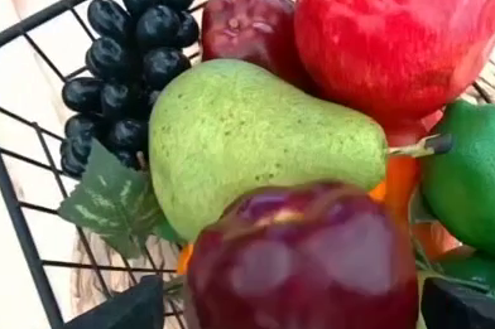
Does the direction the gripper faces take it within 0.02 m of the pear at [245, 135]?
No
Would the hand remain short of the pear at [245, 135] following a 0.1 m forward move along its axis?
No
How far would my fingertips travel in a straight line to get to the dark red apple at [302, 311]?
~0.009 m
